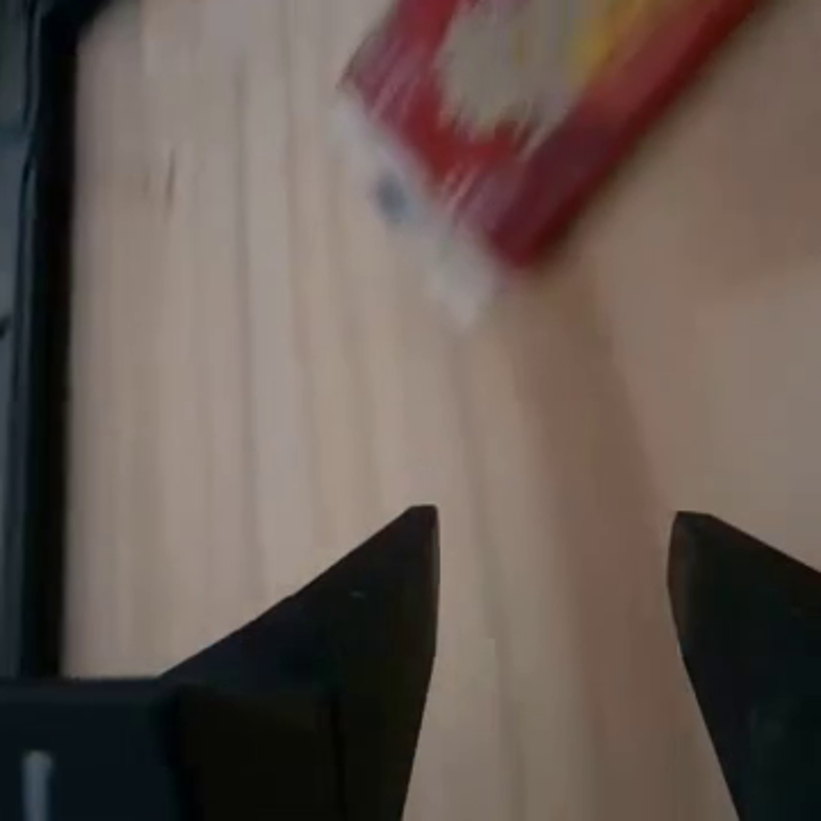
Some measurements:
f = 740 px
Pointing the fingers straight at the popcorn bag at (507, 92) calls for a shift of 9 millimeters to the left and 70 millimeters up.
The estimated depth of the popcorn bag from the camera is 197 millimeters.
